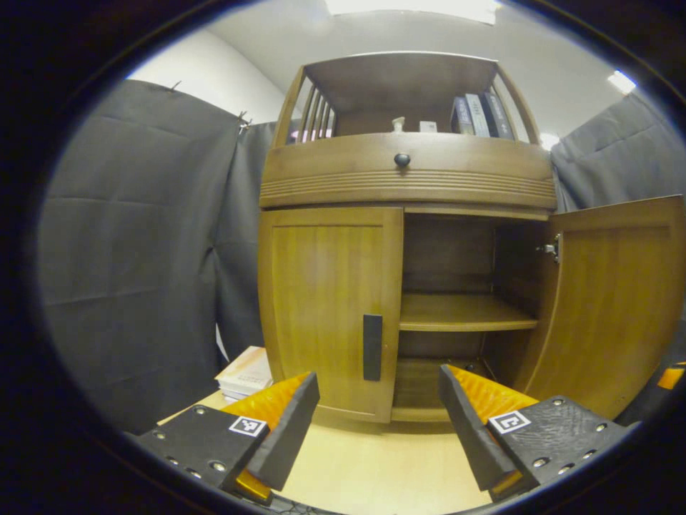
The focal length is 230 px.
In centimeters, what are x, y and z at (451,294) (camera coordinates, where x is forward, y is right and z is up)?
(65.6, 34.1, -13.4)

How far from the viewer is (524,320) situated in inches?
13.31

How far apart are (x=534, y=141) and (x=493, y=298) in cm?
50.0

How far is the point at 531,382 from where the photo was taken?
27.4cm

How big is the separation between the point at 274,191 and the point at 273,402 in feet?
1.44

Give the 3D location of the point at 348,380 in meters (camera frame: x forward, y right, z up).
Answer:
(0.423, 0.002, -0.296)

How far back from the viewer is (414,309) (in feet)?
1.62

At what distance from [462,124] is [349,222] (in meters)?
0.46

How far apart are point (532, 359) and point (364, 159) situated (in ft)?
1.88

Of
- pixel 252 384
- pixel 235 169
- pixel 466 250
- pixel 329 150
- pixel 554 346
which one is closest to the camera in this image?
pixel 554 346

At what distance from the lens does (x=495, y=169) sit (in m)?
0.32

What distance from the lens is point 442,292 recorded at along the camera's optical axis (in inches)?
27.53

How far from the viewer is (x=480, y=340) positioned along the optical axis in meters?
0.67

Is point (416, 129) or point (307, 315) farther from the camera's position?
point (416, 129)

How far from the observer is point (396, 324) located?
0.38 metres

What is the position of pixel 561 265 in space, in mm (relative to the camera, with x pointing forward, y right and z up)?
(254, 367, -16)

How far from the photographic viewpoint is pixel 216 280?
1.03 meters

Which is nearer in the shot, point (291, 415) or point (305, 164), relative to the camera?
point (291, 415)

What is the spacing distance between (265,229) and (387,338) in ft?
1.12

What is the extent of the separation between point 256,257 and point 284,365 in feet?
2.28

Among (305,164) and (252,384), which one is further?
(252,384)

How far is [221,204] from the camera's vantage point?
105.9 centimetres

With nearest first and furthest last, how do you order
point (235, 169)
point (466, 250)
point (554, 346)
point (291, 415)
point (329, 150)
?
point (291, 415), point (554, 346), point (329, 150), point (466, 250), point (235, 169)
